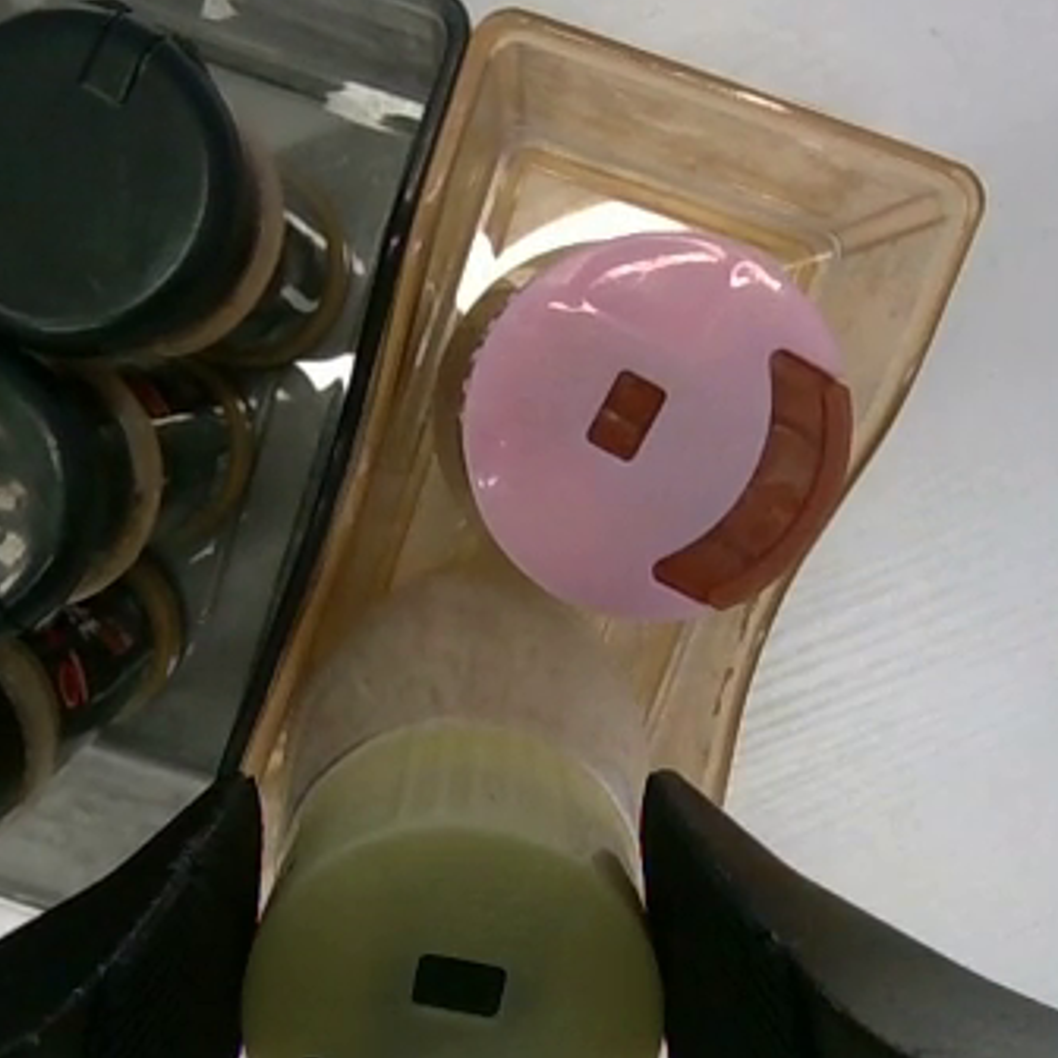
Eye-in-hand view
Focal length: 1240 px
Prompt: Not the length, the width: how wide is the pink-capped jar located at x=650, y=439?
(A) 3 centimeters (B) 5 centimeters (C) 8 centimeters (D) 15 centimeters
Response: B

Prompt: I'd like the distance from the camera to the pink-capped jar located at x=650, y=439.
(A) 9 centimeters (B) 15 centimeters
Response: B

